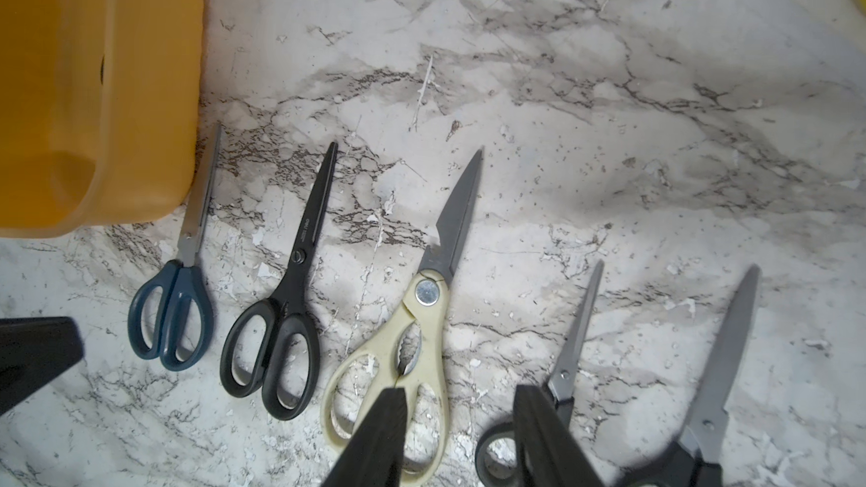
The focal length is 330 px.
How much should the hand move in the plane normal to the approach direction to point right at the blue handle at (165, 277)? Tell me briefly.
You'd move 8.2 inches left and 2.1 inches down.

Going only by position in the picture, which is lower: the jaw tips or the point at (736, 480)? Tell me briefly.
In the picture, the point at (736, 480) appears lower than the jaw tips.

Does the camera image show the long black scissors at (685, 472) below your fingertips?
Yes.

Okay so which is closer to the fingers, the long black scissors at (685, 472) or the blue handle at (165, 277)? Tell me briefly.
It's the long black scissors.

